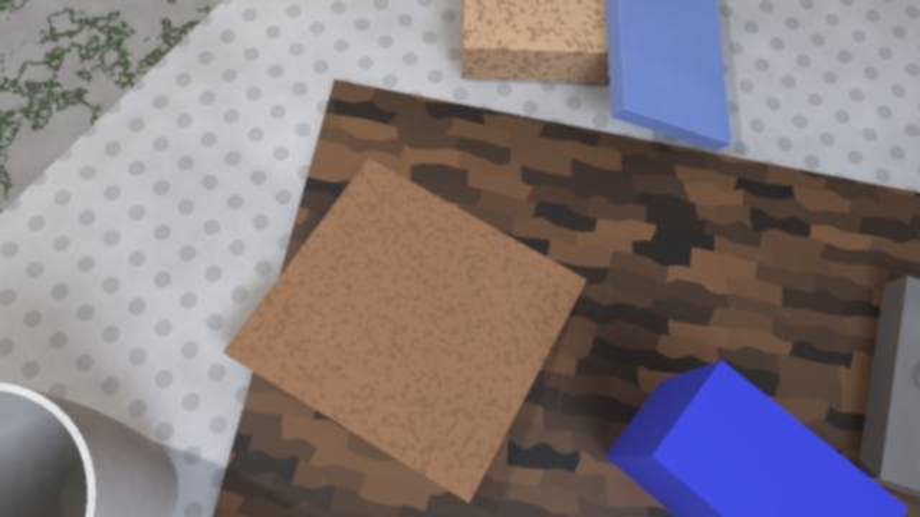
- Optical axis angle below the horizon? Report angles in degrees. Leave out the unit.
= 74
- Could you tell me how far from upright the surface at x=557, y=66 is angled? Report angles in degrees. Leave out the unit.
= 0
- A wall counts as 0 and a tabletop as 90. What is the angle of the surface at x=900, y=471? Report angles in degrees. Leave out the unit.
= 90
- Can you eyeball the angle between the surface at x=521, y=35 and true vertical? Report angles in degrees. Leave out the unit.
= 90
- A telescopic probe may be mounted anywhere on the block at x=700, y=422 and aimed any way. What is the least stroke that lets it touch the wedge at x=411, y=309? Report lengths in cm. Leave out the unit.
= 4.6
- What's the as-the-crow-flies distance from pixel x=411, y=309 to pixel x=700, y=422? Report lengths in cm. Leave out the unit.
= 13.8
